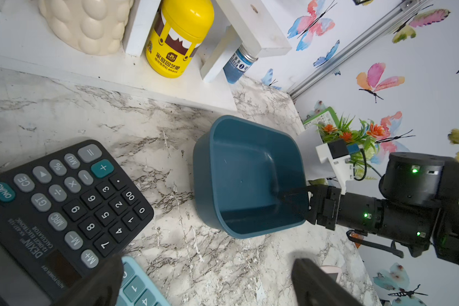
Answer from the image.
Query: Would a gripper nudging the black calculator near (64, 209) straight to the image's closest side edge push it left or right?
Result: left
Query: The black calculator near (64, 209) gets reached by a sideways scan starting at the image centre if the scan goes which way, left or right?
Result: left
